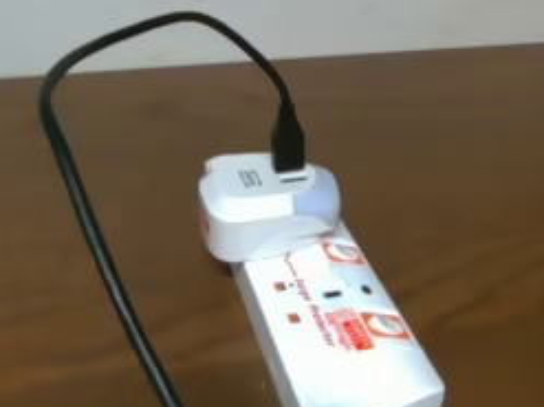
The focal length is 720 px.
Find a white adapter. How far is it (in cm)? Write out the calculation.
Location: (265, 207)
Endpoints: (201, 207), (338, 207)
Span in the image = 338 - 201 = 137 px
Real span ≈ 6.8 cm
Depth = focal length × real span / span in the image = 720 × 6.8 / 137 = 35.7 cm
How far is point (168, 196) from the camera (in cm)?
44.7
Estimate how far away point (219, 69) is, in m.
0.626
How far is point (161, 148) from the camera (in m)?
0.501
